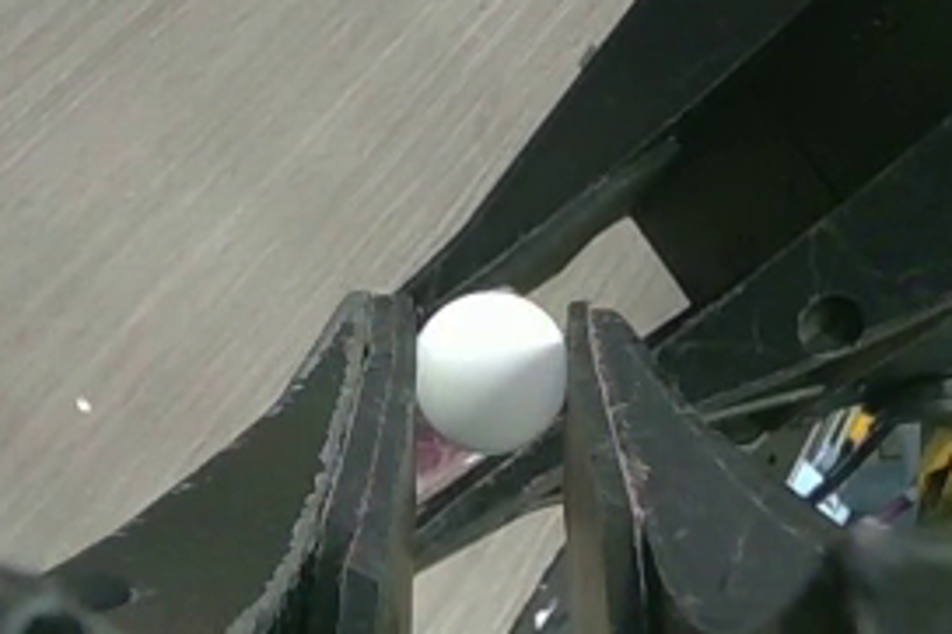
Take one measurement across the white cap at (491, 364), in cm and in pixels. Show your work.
Physical size ≈ 1.9 cm
Opposite edges: (491, 292), (491, 457)
Size in pixels = 457 − 292 = 165 px
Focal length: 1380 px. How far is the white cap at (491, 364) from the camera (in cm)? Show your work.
Distance from the camera = focal length × physical size / size in pixels = 1380 × 1.9 / 165 = 15.9 cm
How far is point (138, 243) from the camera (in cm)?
51.9
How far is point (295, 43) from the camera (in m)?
0.589
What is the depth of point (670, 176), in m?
0.246
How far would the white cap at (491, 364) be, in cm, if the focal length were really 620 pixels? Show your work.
Distance from the camera = focal length × physical size / size in pixels = 620 × 1.9 / 165 = 7.1 cm
